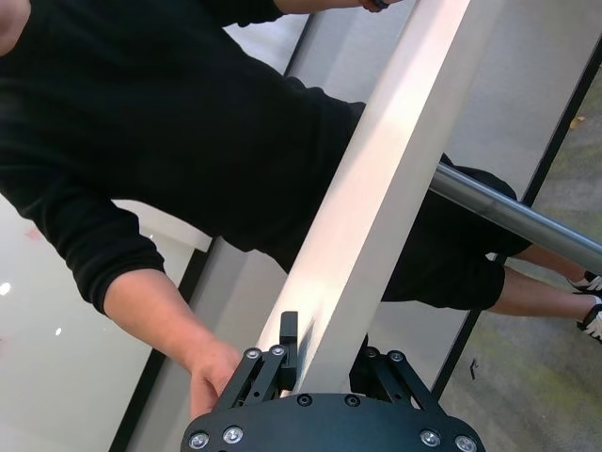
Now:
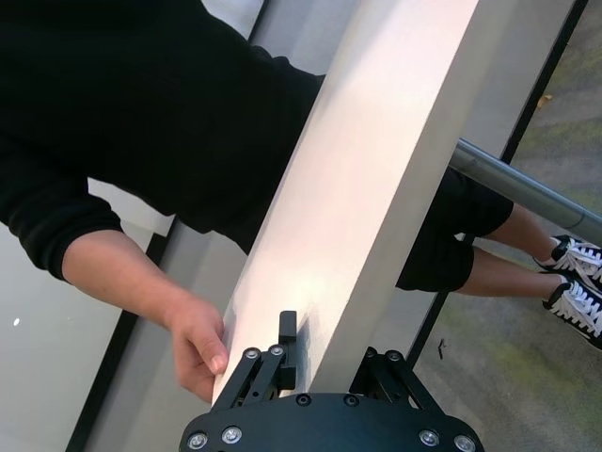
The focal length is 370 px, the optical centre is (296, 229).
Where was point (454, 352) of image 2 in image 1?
[487, 372]
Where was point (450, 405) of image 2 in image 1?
[482, 427]
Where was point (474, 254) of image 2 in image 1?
[505, 274]
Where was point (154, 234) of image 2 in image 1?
[195, 250]
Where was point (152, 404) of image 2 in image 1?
[189, 412]
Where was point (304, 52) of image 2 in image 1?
[338, 80]
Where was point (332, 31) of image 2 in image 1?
[364, 61]
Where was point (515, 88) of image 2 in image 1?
[547, 111]
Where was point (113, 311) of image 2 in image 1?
hidden
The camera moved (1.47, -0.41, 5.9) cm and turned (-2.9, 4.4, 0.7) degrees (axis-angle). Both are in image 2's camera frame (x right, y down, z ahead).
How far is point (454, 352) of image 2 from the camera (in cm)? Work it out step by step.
Match in image 1: (487, 372)
Lens distortion: small
With the camera's turn undone = (487, 372) rotated by (2.9, -4.4, -0.7) degrees = (451, 344)
Shift in y = 344 - 352 = -8 px, too small to triangulate
Depth by eye ≈ 124.0 cm
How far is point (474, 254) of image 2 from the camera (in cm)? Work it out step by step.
Match in image 1: (505, 274)
Lens distortion: small
With the camera's turn undone = (505, 274) rotated by (2.9, -4.4, -0.7) degrees = (469, 251)
Shift in x = 469 - 474 = -5 px, too small to triangulate
Depth by eye ≈ 80.7 cm
